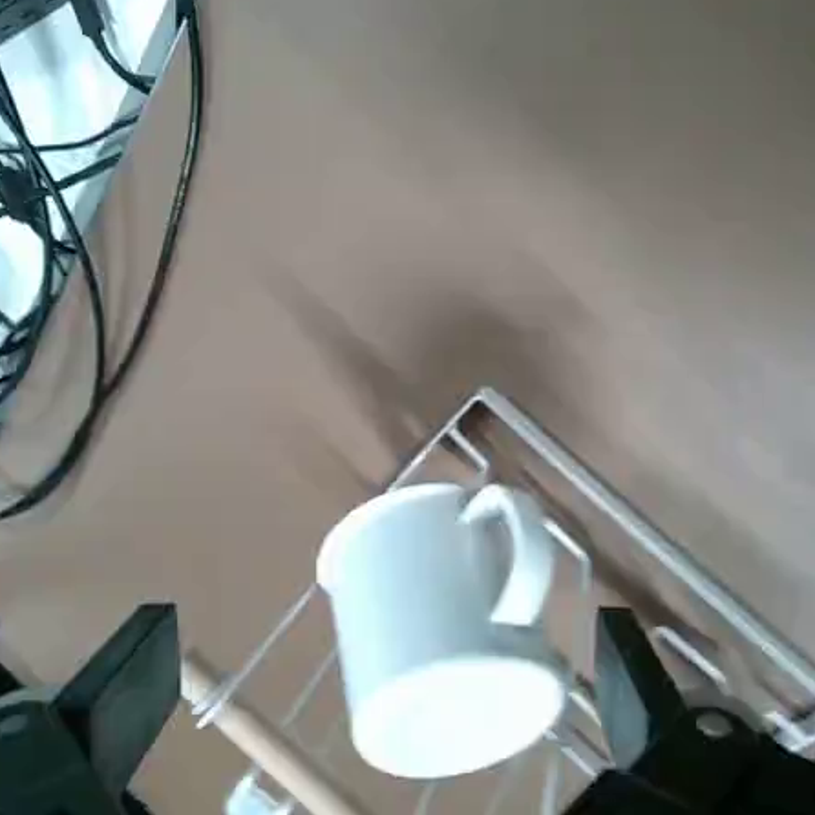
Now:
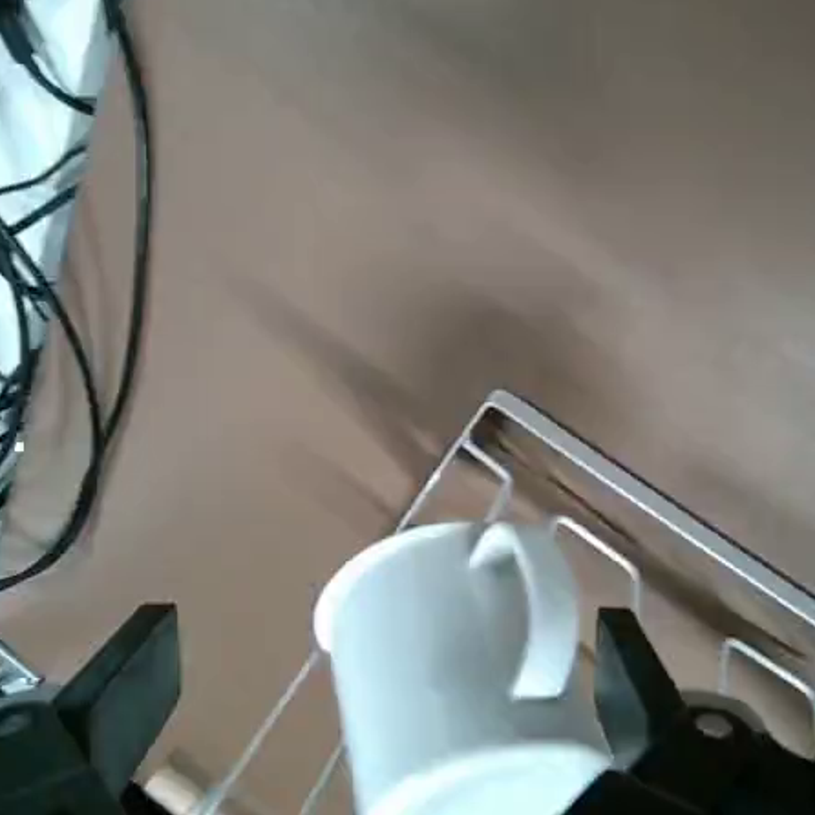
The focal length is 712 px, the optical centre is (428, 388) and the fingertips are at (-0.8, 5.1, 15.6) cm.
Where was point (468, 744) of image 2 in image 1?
[449, 653]
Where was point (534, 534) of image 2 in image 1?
[522, 496]
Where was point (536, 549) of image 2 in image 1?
[523, 507]
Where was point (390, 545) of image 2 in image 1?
[389, 499]
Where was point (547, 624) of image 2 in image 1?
[528, 565]
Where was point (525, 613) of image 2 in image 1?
[509, 555]
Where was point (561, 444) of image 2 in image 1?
[536, 441]
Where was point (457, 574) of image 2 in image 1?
[449, 526]
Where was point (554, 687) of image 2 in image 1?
[527, 618]
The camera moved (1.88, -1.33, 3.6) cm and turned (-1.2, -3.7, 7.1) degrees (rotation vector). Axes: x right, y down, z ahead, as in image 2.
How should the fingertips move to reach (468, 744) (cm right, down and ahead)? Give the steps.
Same point in image 1: (449, 653)
Lens distortion: small
Corrected for the turn = (449, 653) rotated by (1.2, 3.7, -7.1) degrees = (526, 630)
Disparity in y = 630 − 744 = -114 px
Pixels from centre = 630 − 388 = 242 px
Depth = (focal length × move down − pixels from centre × move ahead) / disparity = (712 × (-1.33) − 242 × 3.6) / (-114) = (-946.96 − 871.2) / (-114) = -1818.16 / (-114) = 15.9 cm
Right of the camera = (x − centre x) × depth / focal length = (468 − 428) × 15.9 / 712 = 0.9 cm
Down from the camera = (y − centre y) × depth / focal length = (744 − 388) × 15.9 / 712 = 8.0 cm
Offset = (right, down, depth) − fingertips = (0.9, 8.0, 15.9) − (-0.8, 5.1, 15.6) = (1.7, 2.9, 0.3) cm
Between the fingers? no
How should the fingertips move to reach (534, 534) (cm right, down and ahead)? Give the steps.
Same point in image 1: (522, 496)
Lens distortion: small
Corrected for the turn = (522, 496) rotated by (1.2, 3.7, -7.1) degrees = (581, 467)
Disparity in y = 467 − 534 = -67 px
Pixels from centre = 467 − 388 = 79 px
Depth = (focal length × move down − pixels from centre × move ahead) / disparity = (712 × (-1.33) − 79 × 3.6) / (-67) = (-946.96 − 284.4) / (-67) = -1231.36 / (-67) = 18.4 cm
Right of the camera = (x − centre x) × depth / focal length = (534 − 428) × 18.4 / 712 = 2.7 cm
Down from the camera = (y − centre y) × depth / focal length = (534 − 388) × 18.4 / 712 = 3.8 cm
Offset = (right, down, depth) − fingertips = (2.7, 3.8, 18.4) − (-0.8, 5.1, 15.6) = (3.5, -1.3, 2.8) cm
Between the fingers? no
